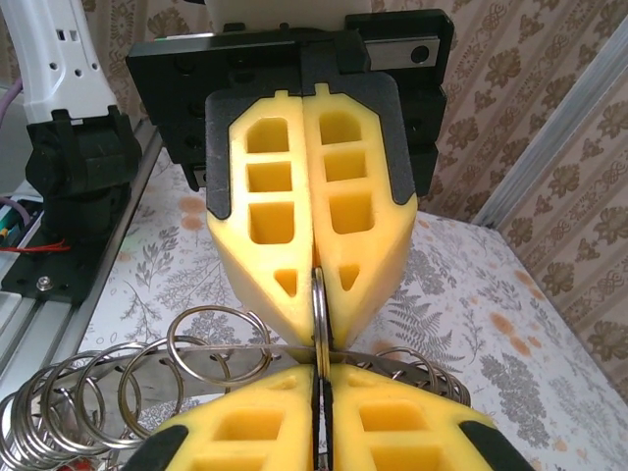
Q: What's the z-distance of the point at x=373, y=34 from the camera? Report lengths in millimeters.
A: About 125 millimeters.
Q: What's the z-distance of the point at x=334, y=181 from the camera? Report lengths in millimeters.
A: About 100 millimeters.
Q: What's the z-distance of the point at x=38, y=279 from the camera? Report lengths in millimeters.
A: About 364 millimeters.
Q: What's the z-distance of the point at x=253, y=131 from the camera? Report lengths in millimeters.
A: About 100 millimeters.
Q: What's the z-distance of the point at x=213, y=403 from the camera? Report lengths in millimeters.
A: About 71 millimeters.
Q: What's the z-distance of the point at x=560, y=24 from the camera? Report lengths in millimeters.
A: About 654 millimeters.
